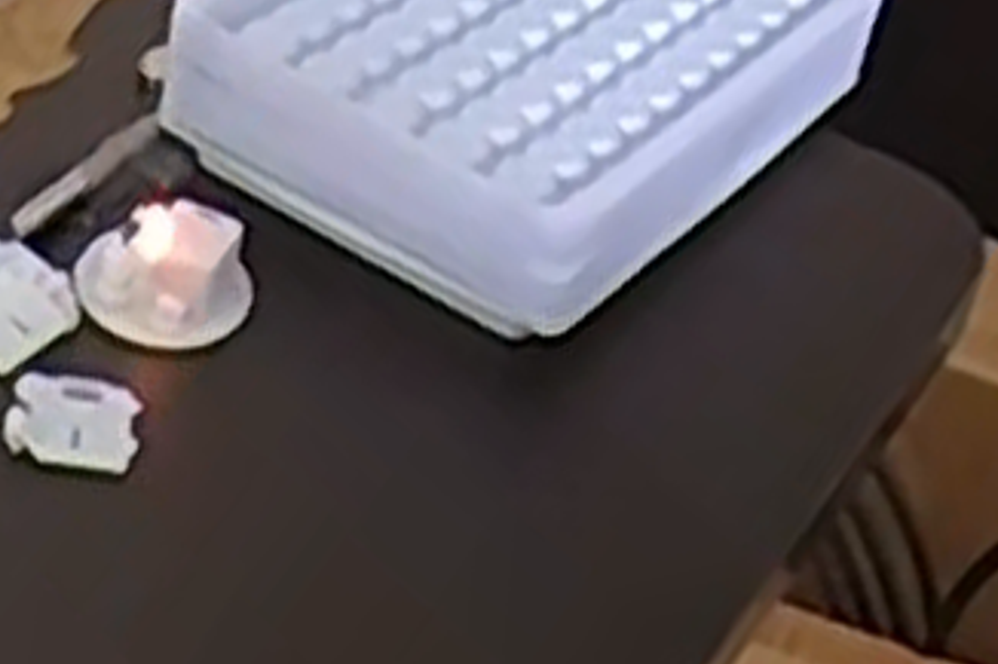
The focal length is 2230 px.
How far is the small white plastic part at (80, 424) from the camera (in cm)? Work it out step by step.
Endpoints: (1, 422), (137, 422)
Actual size ≈ 2.4 cm
Size in pixels = 137 - 1 = 136 px
Depth = focal length · actual size / size in pixels = 2230 · 2.4 / 136 = 39.4 cm
